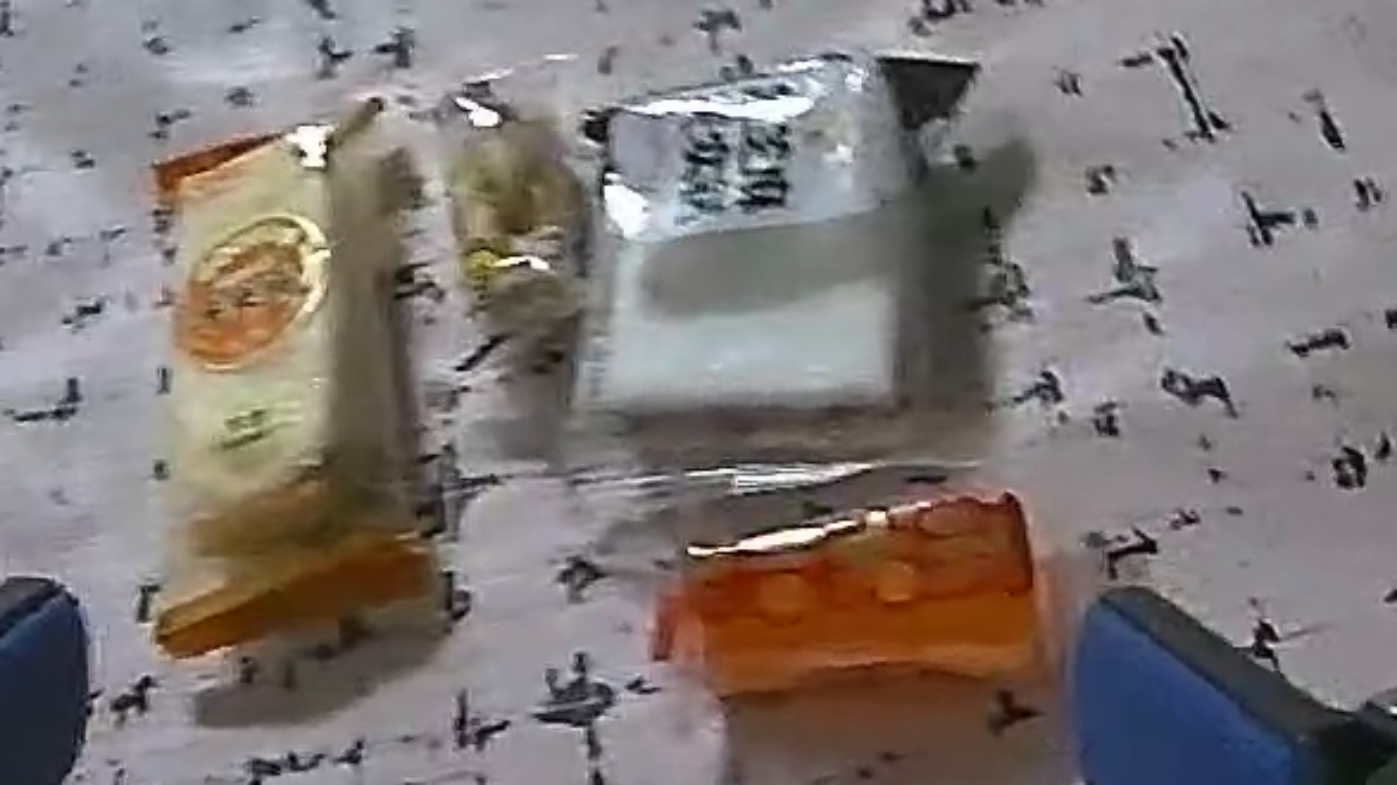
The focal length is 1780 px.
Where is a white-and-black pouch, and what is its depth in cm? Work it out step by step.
Location: (757, 265)
Opposite edges: (761, 73), (779, 479)
Apparent span = sqrt((779 - 761)^2 + (479 - 73)^2) = 406 px
True span: about 6.7 cm
Distance = focal length * true span / apparent span = 1780 * 6.7 / 406 = 29.4 cm
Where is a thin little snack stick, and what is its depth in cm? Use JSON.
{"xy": [508, 229], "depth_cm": 30.6}
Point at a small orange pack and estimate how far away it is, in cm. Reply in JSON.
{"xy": [865, 598], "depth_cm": 23.9}
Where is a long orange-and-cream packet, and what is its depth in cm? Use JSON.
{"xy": [286, 384], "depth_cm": 29.3}
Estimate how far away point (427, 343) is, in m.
0.32
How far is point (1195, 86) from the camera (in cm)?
28.7
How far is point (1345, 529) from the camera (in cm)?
23.6
